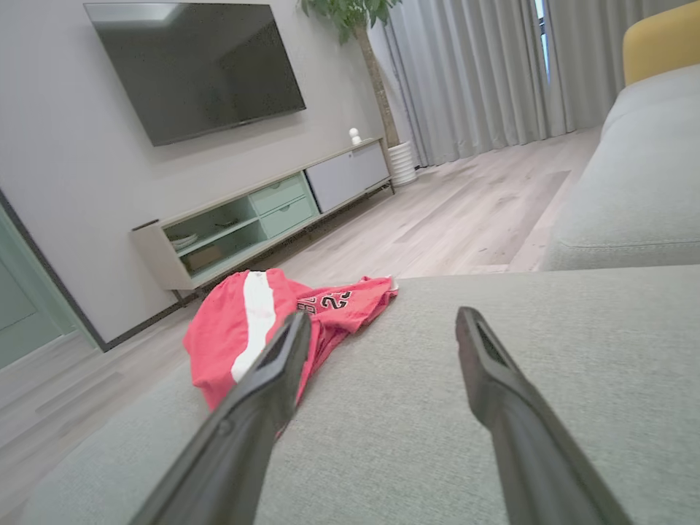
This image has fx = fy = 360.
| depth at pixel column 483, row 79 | 3.4m. |
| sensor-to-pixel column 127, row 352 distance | 1.8m. |
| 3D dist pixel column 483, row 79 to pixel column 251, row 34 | 2.1m. |
